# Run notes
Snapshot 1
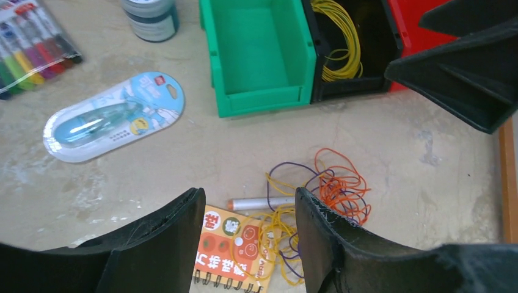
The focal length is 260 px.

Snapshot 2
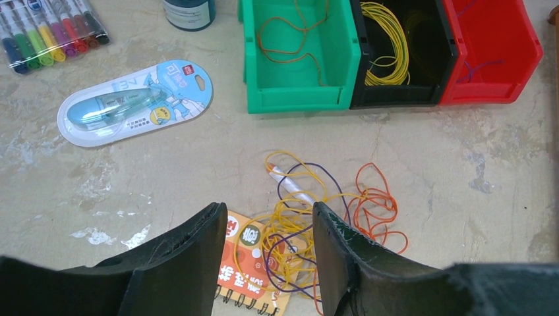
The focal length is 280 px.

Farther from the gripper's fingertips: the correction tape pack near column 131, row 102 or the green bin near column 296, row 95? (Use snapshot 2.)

The correction tape pack

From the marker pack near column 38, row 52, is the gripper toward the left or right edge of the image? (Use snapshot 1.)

Right

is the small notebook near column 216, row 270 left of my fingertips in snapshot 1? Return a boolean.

True

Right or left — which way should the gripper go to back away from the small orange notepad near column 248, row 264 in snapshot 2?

Right

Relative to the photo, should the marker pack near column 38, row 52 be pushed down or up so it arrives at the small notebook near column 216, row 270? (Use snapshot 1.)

Down

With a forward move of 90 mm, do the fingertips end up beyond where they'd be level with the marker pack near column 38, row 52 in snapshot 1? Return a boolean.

False

